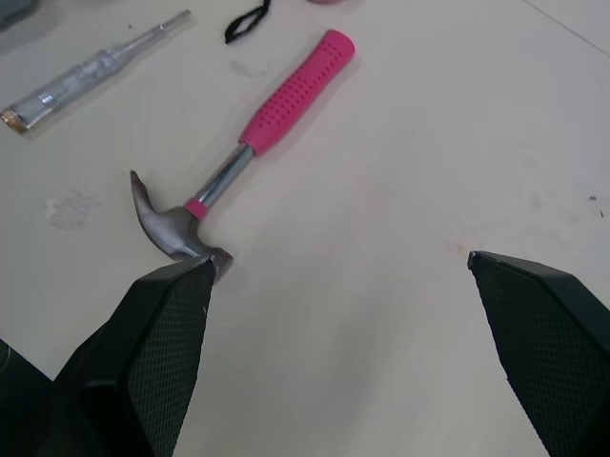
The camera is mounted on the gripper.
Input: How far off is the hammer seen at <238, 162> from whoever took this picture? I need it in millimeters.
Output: 218
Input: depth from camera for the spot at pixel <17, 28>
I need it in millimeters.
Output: 228
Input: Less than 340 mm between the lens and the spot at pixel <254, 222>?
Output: Yes.
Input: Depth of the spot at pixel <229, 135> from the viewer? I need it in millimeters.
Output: 229
